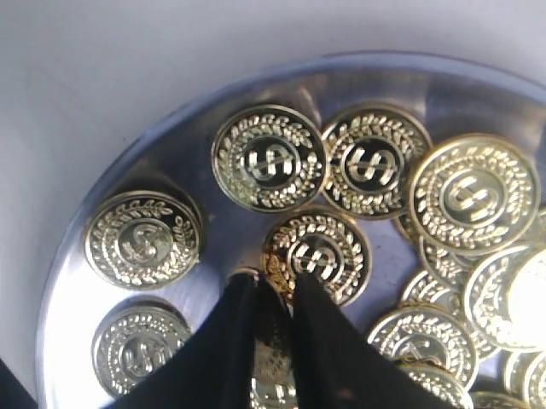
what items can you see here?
Several gold-coloured coins with dollar signs, a shiny round plate or tray, and dark gripper fingers.

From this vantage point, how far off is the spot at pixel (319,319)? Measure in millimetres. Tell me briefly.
Close to 89 millimeters.

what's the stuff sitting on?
a shiny, round metallic plate or tray

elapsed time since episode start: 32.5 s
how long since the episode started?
32.5 s

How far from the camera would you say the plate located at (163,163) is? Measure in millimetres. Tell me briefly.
Maybe 117 millimeters.

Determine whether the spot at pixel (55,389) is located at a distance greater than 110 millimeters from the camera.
yes

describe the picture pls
A close-up from above of dark gripper fingers over a shiny round dish with gold-coloured dollar-sign coins scattered on it.

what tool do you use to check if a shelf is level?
a spirit level

